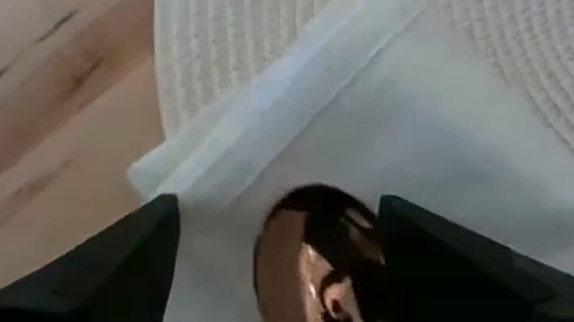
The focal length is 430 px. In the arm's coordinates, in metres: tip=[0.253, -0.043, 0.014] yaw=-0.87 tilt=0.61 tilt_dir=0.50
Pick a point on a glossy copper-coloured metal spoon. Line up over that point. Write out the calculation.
Glossy copper-coloured metal spoon: pixel (322, 280)
Spot straight below the gripper: (271, 214)
Offset right in the image ≈ 0.014 m
Offset up in the image ≈ -0.017 m
Image right, in the arm's axes = (cos(yaw), sin(yaw)) = (cos(-0.87), sin(-0.87)) = (0.645, -0.764)
Image up, in the arm's axes = (-sin(yaw), cos(yaw)) = (0.764, 0.645)
Move = offset right × image right + offset up × image up = 0.014 × (0.645, -0.764) + (-0.017) × (0.764, 0.645) = (-0.004, -0.022) m
New position = tip + move = (0.253, -0.043) + (-0.004, -0.022) = (0.249, -0.065) m
Length of the move = √((-0.004)² + (-0.022)²) = 0.022 m
Lined up to begin with (within 0.02 m)? 0.022 ≥ 0.02, so no
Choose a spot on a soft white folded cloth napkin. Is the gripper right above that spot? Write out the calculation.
Soft white folded cloth napkin: pixel (394, 133)
Spot straight below the gripper: (271, 214)
Offset right in the image ≈ 0.037 m
Offset up in the image ≈ 0.024 m
Image right, in the arm's axes = (cos(yaw), sin(yaw)) = (cos(-0.87), sin(-0.87)) = (0.645, -0.764)
Image up, in the arm's axes = (-sin(yaw), cos(yaw)) = (0.764, 0.645)
Move = offset right × image right + offset up × image up = 0.037 × (0.645, -0.764) + 0.024 × (0.764, 0.645) = (0.042, -0.013) m
New position = tip + move = (0.253, -0.043) + (0.042, -0.013) = (0.295, -0.056) m
Length of the move = √(0.042² + (-0.013)²) = 0.044 m
Lined up (within 0.02 m)? 0.044 ≥ 0.02, so no
